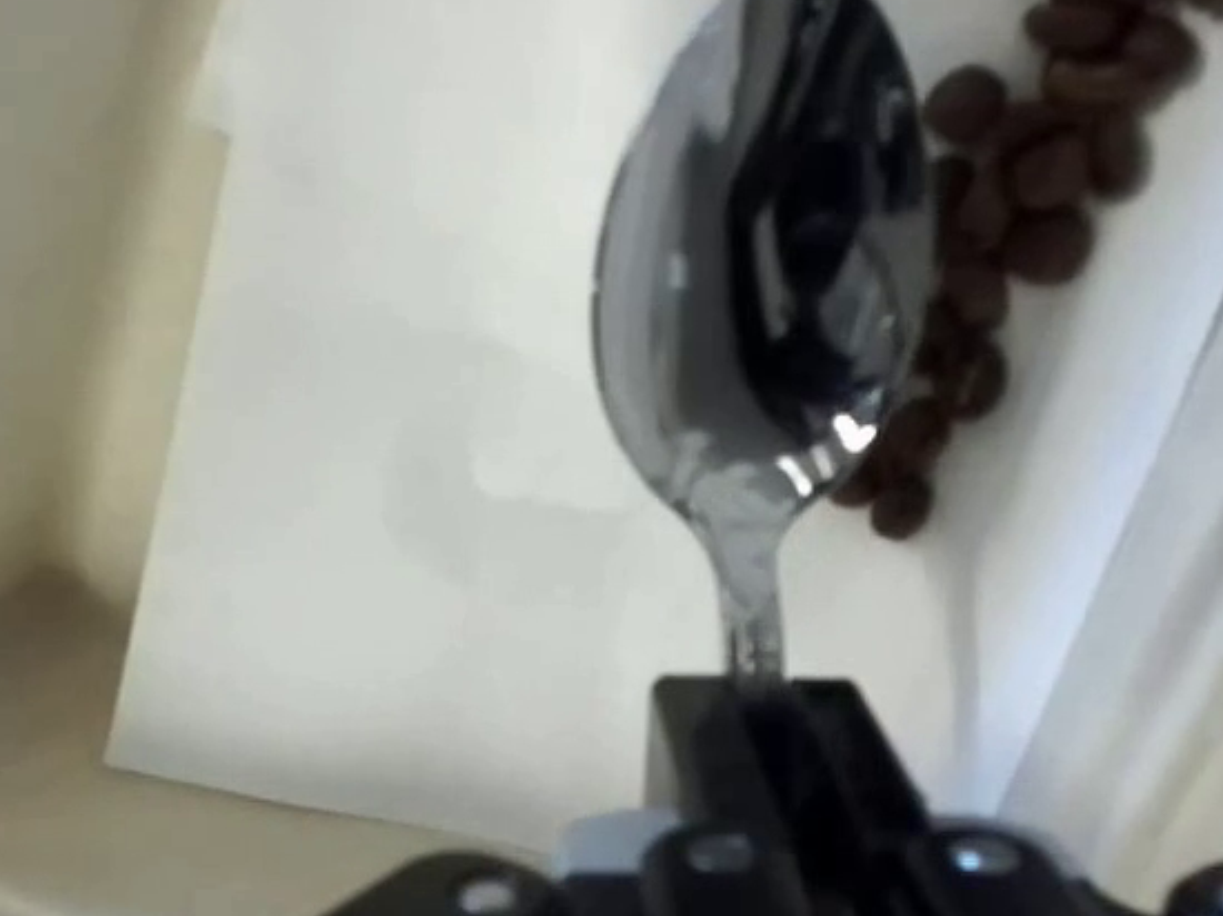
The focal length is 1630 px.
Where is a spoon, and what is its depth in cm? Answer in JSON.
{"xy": [766, 218], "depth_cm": 15.8}
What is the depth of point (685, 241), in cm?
16.0
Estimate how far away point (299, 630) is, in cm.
22.0
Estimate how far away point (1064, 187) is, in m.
0.18
